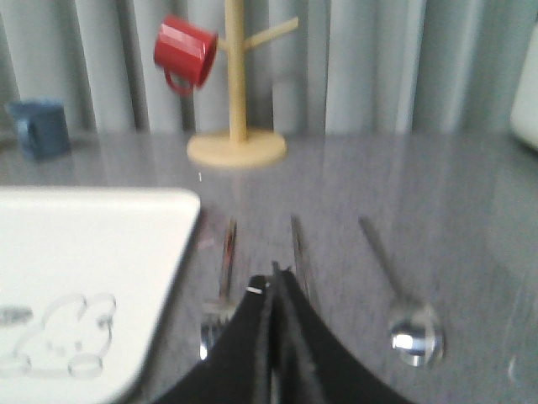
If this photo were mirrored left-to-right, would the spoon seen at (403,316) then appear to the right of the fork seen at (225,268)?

no

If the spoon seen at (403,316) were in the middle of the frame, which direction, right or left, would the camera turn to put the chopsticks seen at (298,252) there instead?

left

